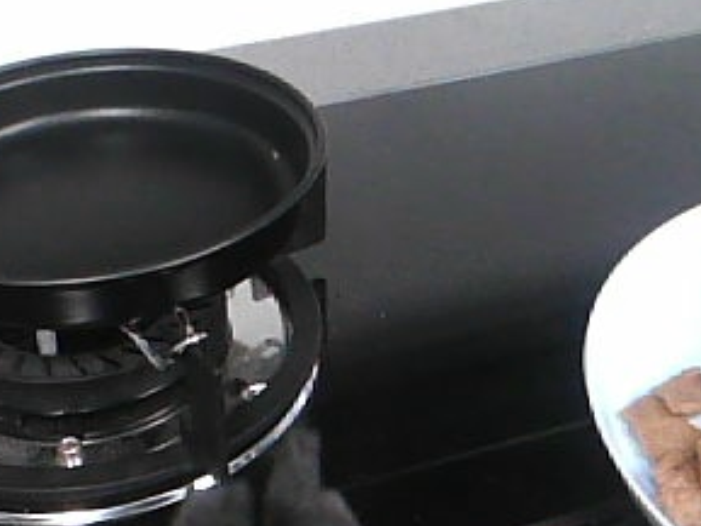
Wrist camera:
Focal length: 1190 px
1. Distance of the spot at (146, 175) from the lens? No need to be exact.
18 in
2. If I'm looking through this camera, how far away is the spot at (314, 323)? No need to be exact.
18 in
3. From the camera's point of view, how much farther is the spot at (372, 124) than the black frying pan located at (83, 178)? No need to be exact.
7 in
4. For this photo, is the spot at (13, 233) or the spot at (6, 59) closer to the camera?
The spot at (13, 233)
5. Would you say the spot at (217, 386) lies more than 22 in from where the camera is?
No
6. How far away does the spot at (544, 326) sit from the point where this was shot? No need to be exact.
19 in
7. Measure how far the black frying pan located at (83, 178) and the spot at (314, 323) are from each other. No need to be exact.
4 in
